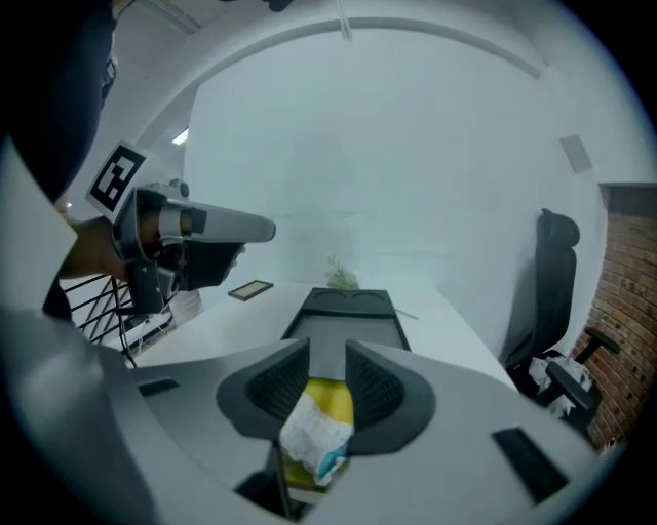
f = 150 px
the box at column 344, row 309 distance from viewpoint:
32.4 cm
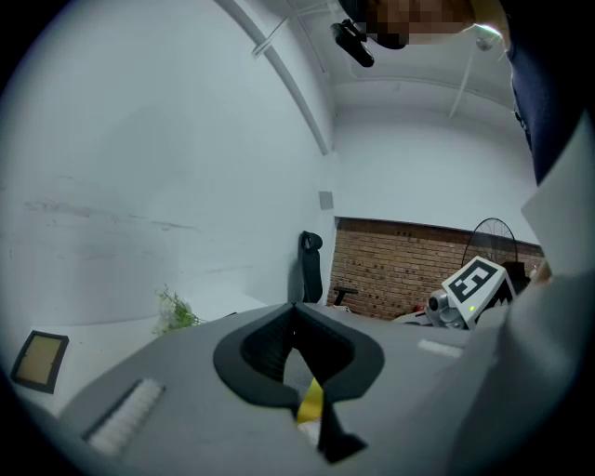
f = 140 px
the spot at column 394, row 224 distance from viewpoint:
140.7 cm
